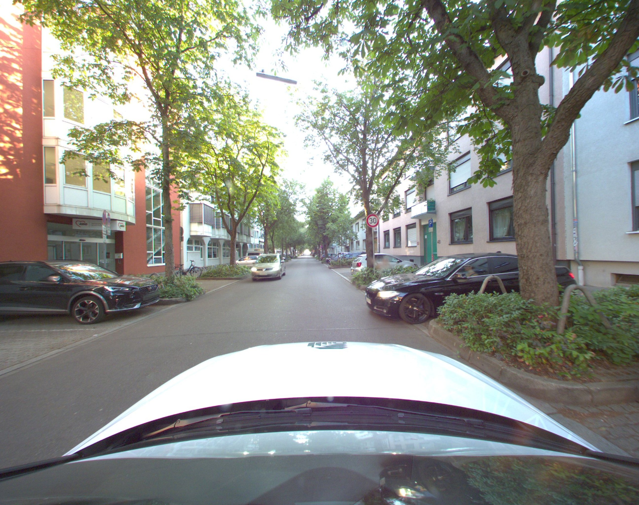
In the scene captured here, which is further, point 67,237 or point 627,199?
point 67,237

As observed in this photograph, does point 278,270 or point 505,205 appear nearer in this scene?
point 505,205

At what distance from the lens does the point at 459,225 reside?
48.7ft

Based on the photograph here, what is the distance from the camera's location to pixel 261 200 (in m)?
18.4

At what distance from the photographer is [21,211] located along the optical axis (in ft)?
30.6

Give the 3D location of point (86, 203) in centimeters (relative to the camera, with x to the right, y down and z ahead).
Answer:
(-1093, -217, 1101)

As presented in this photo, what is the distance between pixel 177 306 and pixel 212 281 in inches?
273

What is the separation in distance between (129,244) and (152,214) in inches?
132

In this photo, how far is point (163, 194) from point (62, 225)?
26.3 feet

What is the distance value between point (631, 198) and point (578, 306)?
6423 millimetres

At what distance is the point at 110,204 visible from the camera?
39.1ft

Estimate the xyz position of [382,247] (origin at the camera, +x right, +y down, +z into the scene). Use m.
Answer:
(6.96, -0.45, 28.40)

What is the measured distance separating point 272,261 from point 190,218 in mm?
10502

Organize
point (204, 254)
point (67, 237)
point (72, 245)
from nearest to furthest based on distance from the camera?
point (67, 237) < point (72, 245) < point (204, 254)

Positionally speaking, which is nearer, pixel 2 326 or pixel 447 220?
pixel 2 326

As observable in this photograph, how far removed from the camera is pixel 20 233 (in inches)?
366

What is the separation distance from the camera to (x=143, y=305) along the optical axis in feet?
21.2

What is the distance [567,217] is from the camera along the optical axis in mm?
8146

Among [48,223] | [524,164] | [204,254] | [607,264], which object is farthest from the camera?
[204,254]

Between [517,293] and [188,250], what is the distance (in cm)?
2544

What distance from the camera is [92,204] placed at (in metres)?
11.2

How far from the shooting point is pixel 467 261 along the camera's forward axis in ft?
18.4

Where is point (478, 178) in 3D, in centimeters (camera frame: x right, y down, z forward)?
(338, -156, 523)
